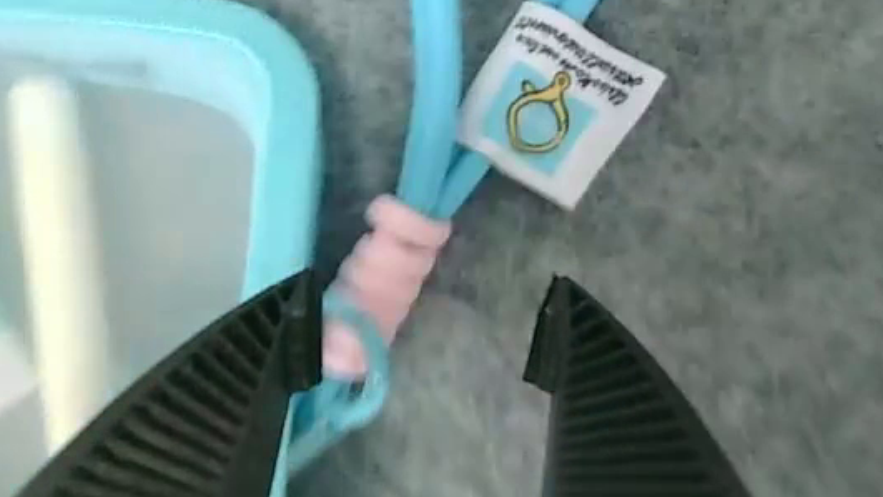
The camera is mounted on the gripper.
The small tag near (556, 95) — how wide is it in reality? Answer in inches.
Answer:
It's about 1.1 inches across.
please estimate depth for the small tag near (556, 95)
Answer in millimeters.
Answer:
Roughly 141 millimeters from the viewpoint.
